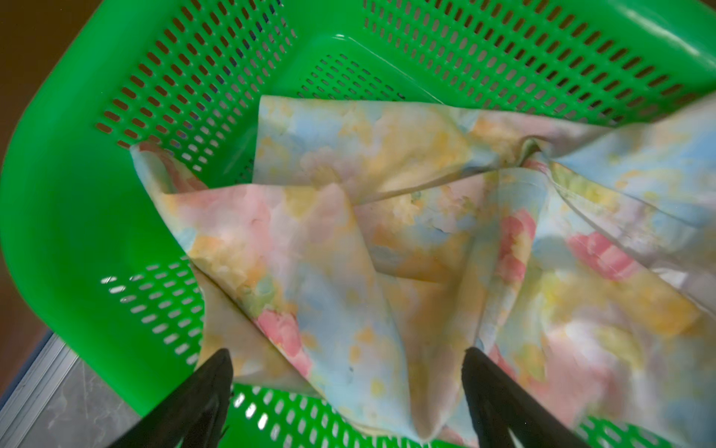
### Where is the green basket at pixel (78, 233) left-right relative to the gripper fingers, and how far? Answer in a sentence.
It's 137 mm left.

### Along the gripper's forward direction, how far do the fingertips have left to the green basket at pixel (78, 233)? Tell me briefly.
48 mm or so.

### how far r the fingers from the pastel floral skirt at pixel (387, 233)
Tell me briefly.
Looks like 103 mm.

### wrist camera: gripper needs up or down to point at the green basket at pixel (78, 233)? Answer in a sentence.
That's a move up.

